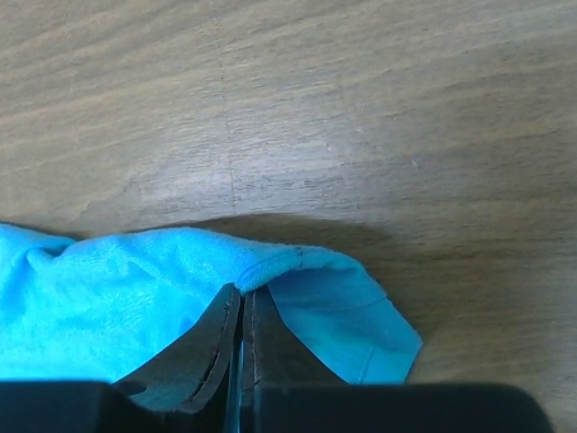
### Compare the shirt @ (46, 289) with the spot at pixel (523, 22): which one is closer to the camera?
the spot at pixel (523, 22)

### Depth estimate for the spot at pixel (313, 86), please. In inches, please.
6.5 inches

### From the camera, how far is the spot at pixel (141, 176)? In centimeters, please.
19.7 centimeters

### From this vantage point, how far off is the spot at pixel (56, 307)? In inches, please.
8.5 inches

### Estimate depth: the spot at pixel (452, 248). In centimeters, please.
15.4 centimeters

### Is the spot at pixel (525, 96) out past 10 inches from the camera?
no

